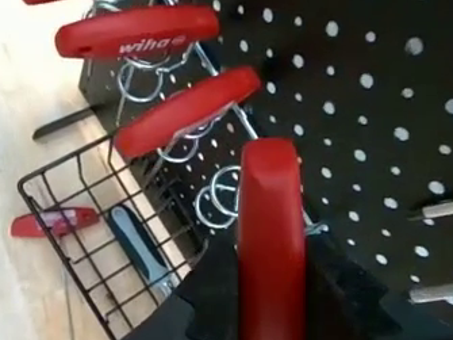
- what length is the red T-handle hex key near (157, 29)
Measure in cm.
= 7.5
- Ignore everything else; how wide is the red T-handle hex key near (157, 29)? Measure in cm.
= 2.0
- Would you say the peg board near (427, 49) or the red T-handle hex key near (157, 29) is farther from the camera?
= red T-handle hex key
